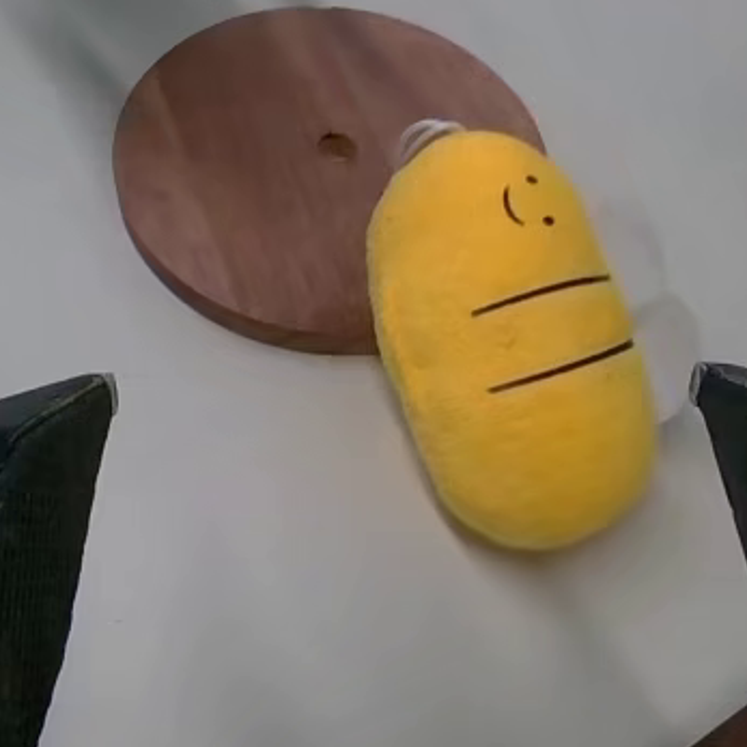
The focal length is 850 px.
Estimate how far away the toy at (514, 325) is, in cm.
22.0
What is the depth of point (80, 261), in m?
0.263
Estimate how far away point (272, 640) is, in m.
0.212
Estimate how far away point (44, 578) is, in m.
0.079
